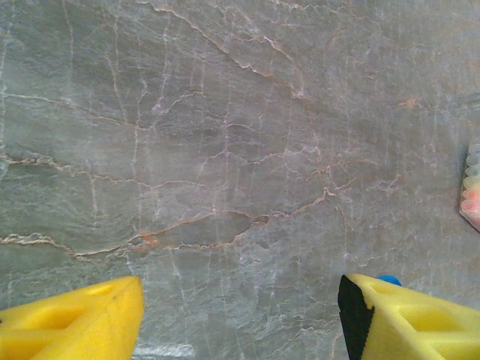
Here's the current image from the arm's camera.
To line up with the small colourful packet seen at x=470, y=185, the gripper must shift right.
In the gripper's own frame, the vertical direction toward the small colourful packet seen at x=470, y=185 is down.
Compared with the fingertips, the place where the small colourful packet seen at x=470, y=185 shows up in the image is higher.
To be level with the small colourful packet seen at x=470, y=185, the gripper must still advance 25.3 centimetres.
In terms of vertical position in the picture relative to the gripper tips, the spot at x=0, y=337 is further down.
